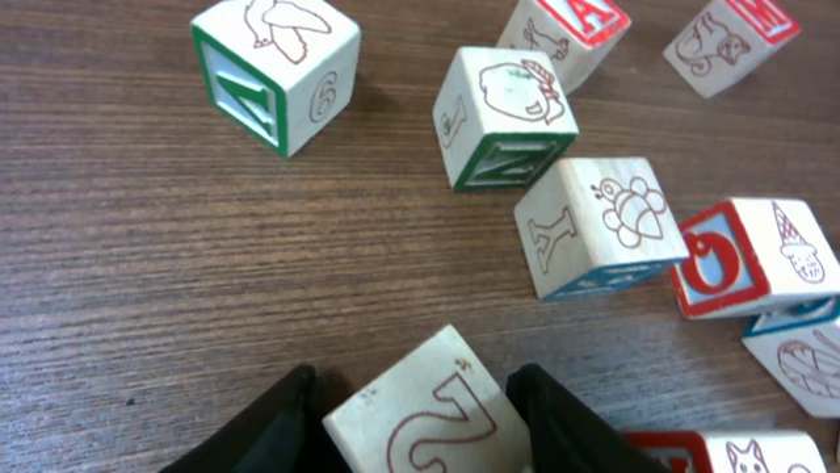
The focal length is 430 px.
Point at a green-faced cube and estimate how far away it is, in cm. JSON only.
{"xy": [505, 126], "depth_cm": 11.3}
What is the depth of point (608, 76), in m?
0.18
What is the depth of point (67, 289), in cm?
9.9
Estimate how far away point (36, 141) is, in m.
0.11
